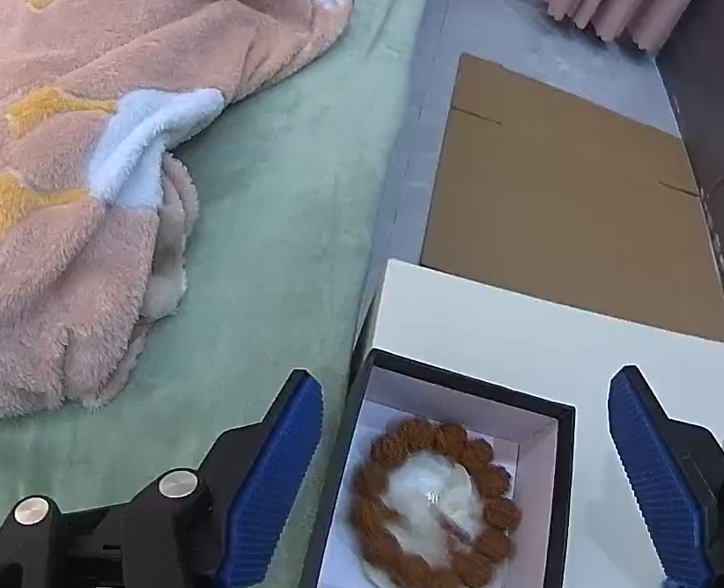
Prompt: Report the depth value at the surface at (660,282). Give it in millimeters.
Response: Approximately 997 millimeters.

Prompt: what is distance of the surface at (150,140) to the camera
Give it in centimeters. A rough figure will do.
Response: I'd estimate 28 centimeters.

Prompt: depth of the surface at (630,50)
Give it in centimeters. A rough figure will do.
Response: Around 153 centimeters.

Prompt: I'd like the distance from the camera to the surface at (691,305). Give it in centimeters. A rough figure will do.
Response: It's 98 centimeters away.

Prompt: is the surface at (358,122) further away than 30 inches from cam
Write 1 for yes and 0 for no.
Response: 0

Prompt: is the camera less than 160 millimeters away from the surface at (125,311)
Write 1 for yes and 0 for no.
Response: 0

